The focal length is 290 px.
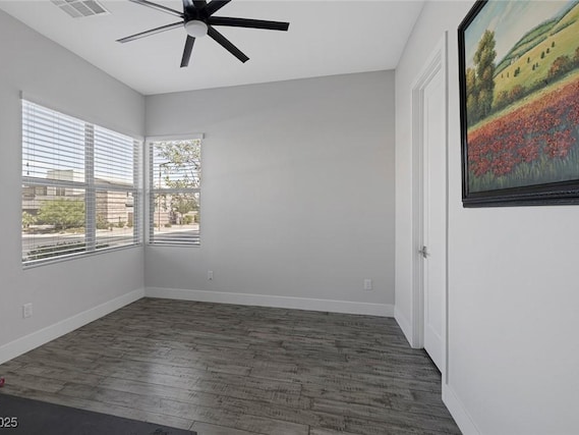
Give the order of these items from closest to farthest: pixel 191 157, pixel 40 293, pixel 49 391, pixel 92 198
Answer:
1. pixel 49 391
2. pixel 40 293
3. pixel 92 198
4. pixel 191 157

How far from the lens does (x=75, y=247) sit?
3183 millimetres

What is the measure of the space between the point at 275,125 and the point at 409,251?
2255 millimetres

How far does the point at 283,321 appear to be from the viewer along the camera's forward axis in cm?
335

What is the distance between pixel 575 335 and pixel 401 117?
107 inches

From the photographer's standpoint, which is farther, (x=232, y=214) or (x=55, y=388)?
(x=232, y=214)

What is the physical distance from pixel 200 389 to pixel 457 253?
1.97 metres

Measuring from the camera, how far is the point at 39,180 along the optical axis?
9.05 feet

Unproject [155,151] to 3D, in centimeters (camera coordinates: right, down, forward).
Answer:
(-199, -98, 424)

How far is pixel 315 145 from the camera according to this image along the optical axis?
12.1ft

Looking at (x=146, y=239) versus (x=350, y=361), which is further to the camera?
(x=146, y=239)

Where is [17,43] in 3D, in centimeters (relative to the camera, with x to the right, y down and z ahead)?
(-241, -154, 252)

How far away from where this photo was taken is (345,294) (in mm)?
3630

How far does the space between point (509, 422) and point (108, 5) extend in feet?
12.3

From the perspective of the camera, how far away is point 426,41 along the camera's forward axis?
2.30 meters

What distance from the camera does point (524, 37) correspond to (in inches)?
44.2

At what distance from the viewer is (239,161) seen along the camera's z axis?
3.89m

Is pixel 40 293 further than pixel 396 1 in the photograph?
Yes

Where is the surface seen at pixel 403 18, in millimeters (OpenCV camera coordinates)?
(1003, -1746, 2550)

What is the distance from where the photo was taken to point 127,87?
3.88 m

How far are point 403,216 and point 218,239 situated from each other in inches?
94.3

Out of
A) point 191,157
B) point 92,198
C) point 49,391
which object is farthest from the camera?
point 191,157

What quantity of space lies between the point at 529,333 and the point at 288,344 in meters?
2.04
